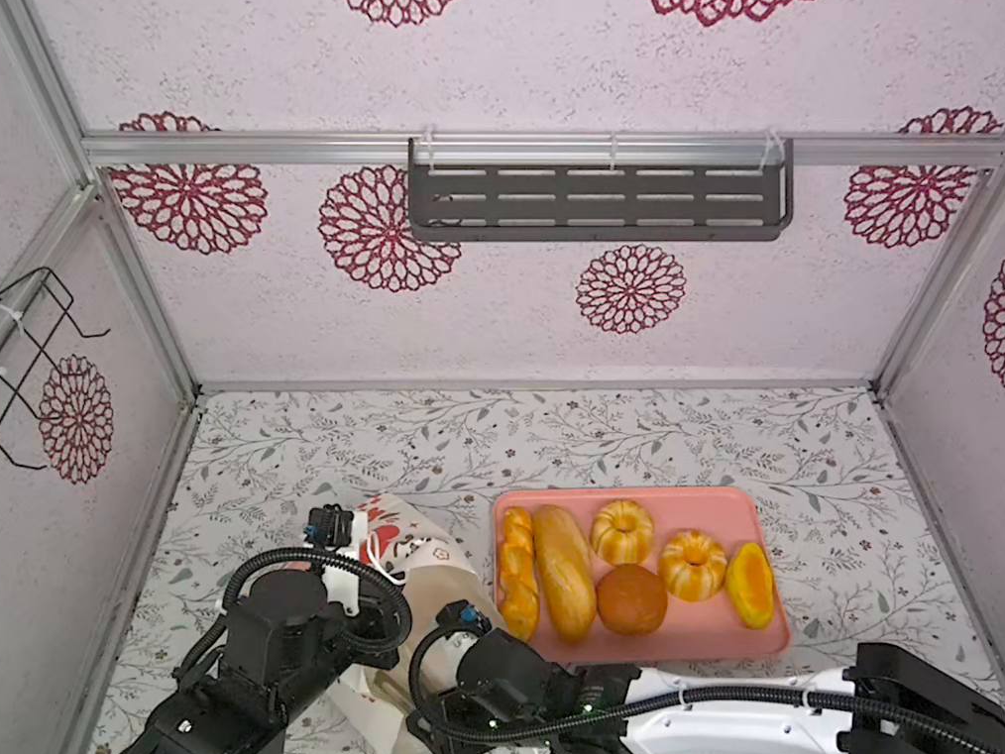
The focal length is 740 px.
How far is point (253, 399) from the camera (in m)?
1.222
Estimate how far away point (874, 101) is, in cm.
92.2
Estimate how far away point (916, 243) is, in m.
1.087
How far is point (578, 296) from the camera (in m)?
1.163
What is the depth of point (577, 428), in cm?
118.9
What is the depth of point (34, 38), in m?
0.832
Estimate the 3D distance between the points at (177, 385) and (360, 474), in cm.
38.1
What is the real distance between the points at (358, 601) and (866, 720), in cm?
39.9
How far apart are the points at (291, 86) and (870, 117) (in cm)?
72.8
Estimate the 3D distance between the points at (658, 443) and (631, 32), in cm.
57.2
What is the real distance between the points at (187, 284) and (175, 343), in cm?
12.4
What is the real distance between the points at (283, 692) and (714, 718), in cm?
32.0
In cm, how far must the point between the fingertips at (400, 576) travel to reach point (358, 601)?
10.5
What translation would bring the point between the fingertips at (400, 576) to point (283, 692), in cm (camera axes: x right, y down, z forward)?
-6.3, 5.9, -18.0
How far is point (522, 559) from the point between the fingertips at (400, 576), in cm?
28.6
